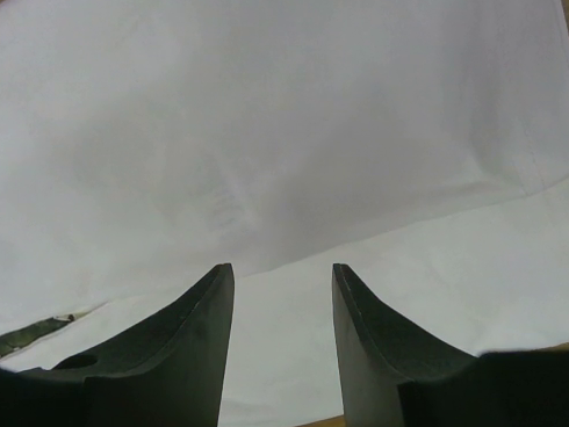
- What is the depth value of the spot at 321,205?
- 19.4 cm.
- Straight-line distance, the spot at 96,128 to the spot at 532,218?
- 18.3 cm.
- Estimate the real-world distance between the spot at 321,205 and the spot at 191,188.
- 5.5 cm.
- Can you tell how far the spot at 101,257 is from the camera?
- 21.3 cm.
